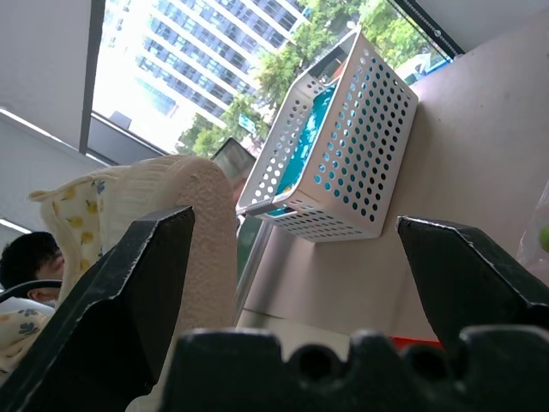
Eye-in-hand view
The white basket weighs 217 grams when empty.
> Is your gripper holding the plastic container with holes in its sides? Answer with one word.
No
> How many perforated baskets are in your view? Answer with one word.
One
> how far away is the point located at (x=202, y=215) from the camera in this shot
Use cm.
~13.0 cm
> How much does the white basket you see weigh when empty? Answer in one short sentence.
The white basket weighs 217 grams when empty.
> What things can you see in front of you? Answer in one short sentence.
I can see a white basket with holes, a pale surface, a quilted cloth with a yellow pattern, a person with dark hair, and trees and a building outside a window.
